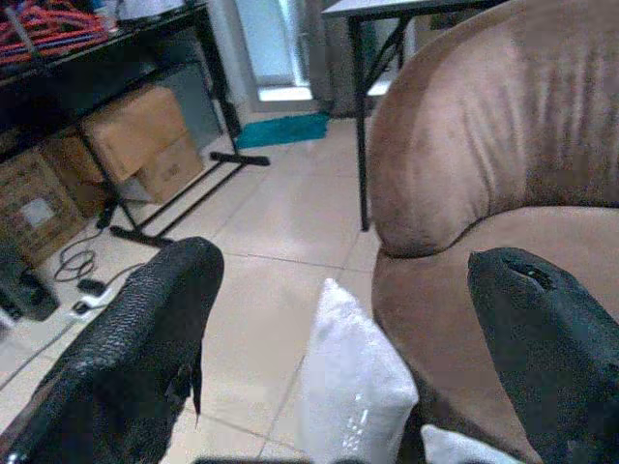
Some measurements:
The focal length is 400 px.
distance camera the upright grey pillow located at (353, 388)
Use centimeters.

56.9 cm

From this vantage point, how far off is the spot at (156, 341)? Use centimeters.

6.6 cm

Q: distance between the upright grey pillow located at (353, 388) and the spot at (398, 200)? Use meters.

0.301 m

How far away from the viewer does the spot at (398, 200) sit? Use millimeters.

653 mm

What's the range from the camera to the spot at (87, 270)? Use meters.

1.480 m

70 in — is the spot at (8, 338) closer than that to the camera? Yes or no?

Yes

